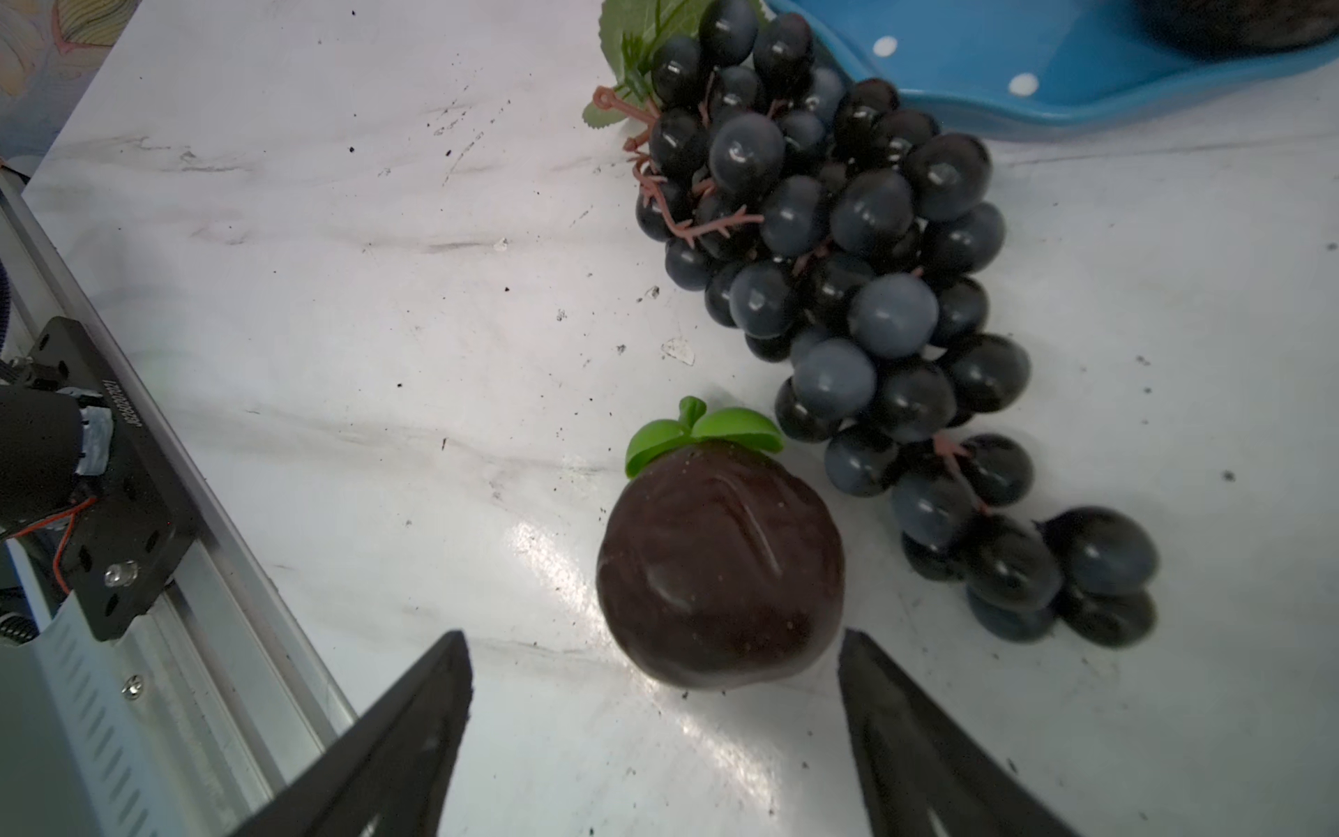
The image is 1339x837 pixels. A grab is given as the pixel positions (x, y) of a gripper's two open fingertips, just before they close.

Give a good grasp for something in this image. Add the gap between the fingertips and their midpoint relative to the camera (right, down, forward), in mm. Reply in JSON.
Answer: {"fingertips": [[694, 373], [776, 717]], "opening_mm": 84, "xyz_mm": [21, 32, 125]}

